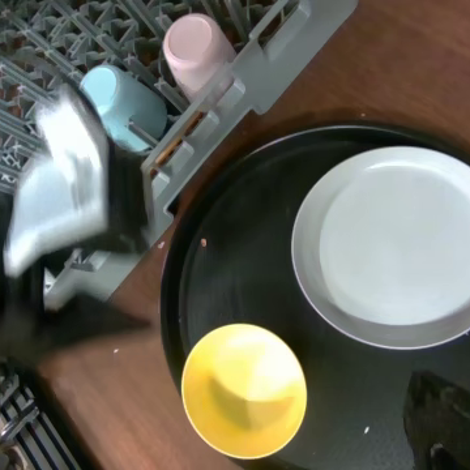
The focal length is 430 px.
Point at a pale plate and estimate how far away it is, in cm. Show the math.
Pixel: (404, 236)
Endpoints: (404, 148), (404, 347)
Apparent span = 347 - 148 = 199 px
True span ≈ 18.5 cm
Distance = focal length × true span / apparent span = 430 × 18.5 / 199 = 40.0 cm
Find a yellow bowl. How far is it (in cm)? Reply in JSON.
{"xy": [244, 385], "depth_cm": 43.3}
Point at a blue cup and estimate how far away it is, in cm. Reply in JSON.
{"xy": [125, 102], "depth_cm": 43.5}
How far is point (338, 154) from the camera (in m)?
0.440
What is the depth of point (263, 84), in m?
0.441
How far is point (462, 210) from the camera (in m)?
0.386
